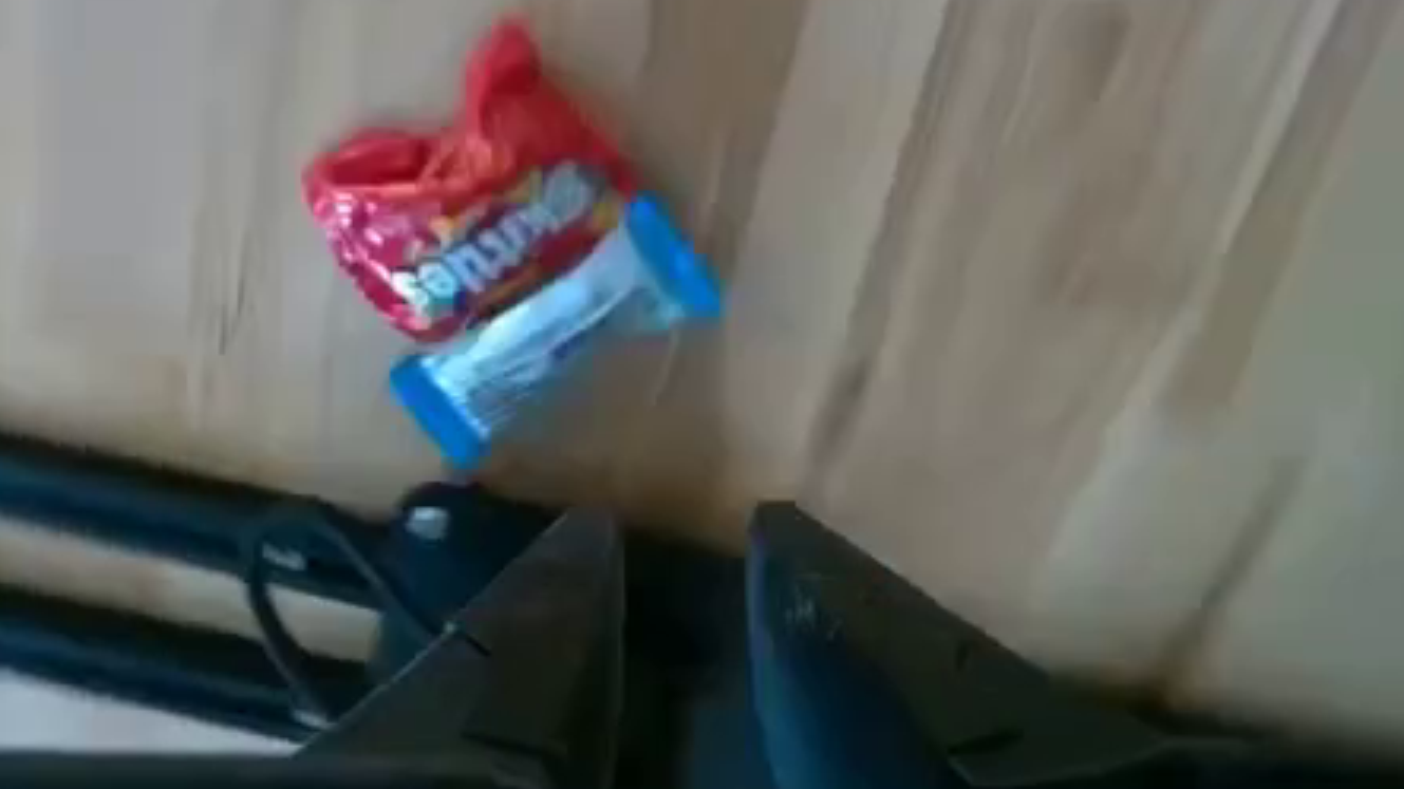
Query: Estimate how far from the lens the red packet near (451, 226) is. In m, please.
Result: 0.251
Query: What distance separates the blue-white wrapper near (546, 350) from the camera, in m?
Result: 0.262
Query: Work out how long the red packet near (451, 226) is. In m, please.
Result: 0.072
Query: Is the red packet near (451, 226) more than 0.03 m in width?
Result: Yes
